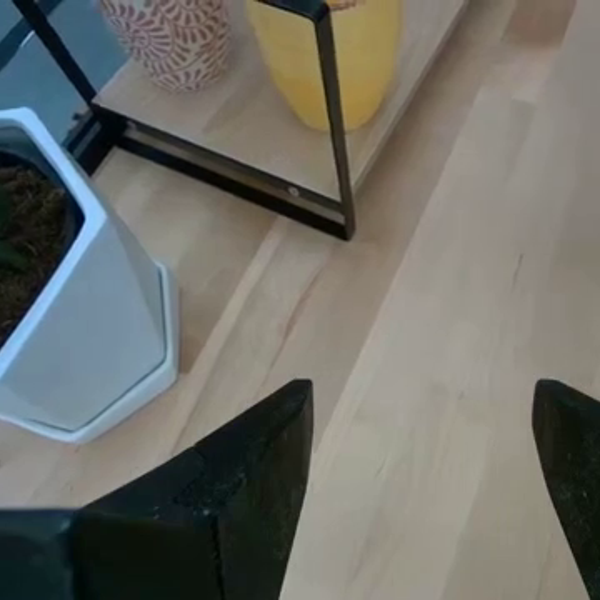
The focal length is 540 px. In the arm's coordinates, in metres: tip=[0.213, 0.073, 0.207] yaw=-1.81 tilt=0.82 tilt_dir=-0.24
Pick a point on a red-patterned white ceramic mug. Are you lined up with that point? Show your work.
Red-patterned white ceramic mug: pixel (172, 32)
Spot straight below the gripper: (393, 513)
Error right in the image ≈ -0.132 m
Error up in the image ≈ 0.263 m
Image right, in the arm's axes = (cos(yaw), sin(yaw)) = (cos(-1.81), sin(-1.81)) = (-0.237, -0.972)
Image up, in the arm's axes = (-sin(yaw), cos(yaw)) = (0.972, -0.237)
Move = error right × image right + error up × image up = -0.132 × (-0.237, -0.972) + 0.263 × (0.972, -0.237) = (0.287, 0.066) m
Goal = tip + move = (0.213, 0.073) + (0.287, 0.066) = (0.500, 0.139) m
Length of the move = √(0.287² + 0.066²) = 0.294 m
Lined up (within 0.02 m)? 0.294 ≥ 0.02, so no
